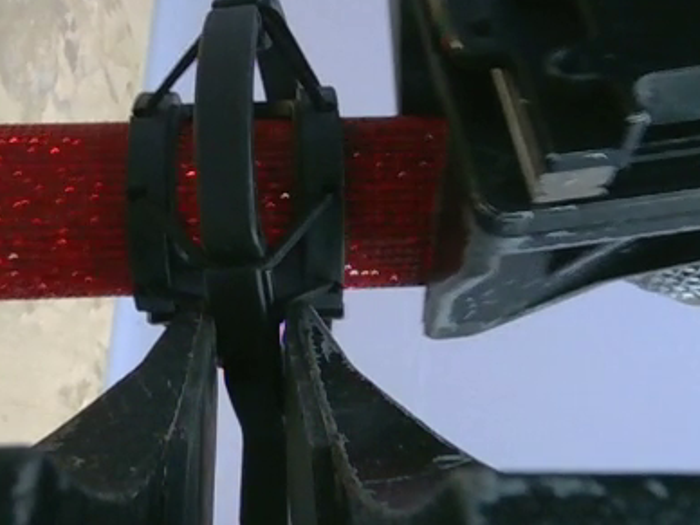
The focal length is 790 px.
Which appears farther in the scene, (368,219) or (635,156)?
(368,219)

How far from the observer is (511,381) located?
0.57 m

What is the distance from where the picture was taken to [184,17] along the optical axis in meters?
0.62

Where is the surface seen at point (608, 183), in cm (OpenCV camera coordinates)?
(3.5, -1.1, 11.2)

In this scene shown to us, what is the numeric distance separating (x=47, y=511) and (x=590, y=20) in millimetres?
93

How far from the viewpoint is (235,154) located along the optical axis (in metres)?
0.11

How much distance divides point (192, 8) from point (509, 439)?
41.4 centimetres

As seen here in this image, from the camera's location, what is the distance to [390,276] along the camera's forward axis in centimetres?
14.6

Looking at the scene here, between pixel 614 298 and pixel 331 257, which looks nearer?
pixel 331 257

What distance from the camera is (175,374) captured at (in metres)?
0.10

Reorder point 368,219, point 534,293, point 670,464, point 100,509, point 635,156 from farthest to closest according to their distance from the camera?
point 670,464
point 534,293
point 368,219
point 635,156
point 100,509

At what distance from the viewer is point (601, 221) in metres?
0.12

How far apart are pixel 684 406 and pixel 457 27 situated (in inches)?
20.01

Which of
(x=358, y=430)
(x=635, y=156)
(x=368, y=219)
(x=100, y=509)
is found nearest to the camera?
(x=100, y=509)

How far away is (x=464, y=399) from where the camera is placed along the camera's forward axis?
22.76 inches

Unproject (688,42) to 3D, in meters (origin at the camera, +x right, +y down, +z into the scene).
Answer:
(0.041, -0.027, 0.100)

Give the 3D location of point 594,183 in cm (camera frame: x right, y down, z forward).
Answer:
(3.2, -1.1, 10.6)

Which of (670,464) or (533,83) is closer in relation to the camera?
(533,83)

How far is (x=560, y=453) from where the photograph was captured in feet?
1.86

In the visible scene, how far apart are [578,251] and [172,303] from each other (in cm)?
7.5

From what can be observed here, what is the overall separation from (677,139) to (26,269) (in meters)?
0.11

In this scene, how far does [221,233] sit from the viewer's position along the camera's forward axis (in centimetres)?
11.5
